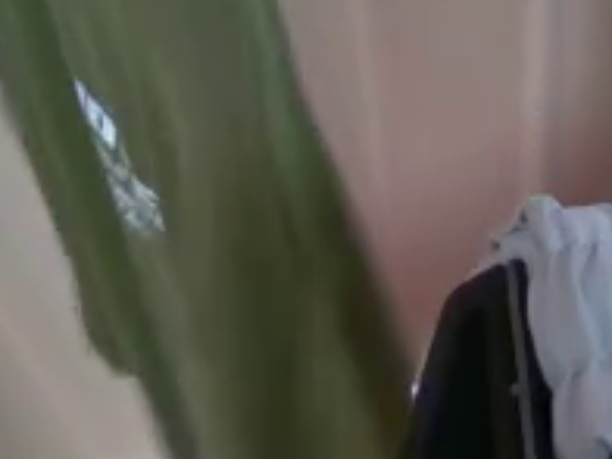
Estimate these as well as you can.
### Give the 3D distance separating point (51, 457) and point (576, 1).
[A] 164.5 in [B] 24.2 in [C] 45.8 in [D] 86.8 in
[B] 24.2 in

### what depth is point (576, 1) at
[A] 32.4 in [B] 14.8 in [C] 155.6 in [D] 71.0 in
[A] 32.4 in

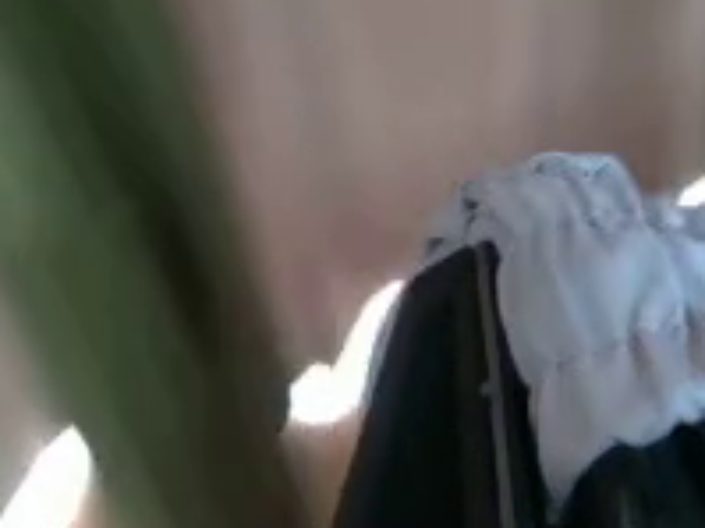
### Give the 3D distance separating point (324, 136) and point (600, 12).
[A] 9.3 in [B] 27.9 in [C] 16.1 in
[A] 9.3 in

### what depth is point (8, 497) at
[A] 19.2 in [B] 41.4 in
[B] 41.4 in

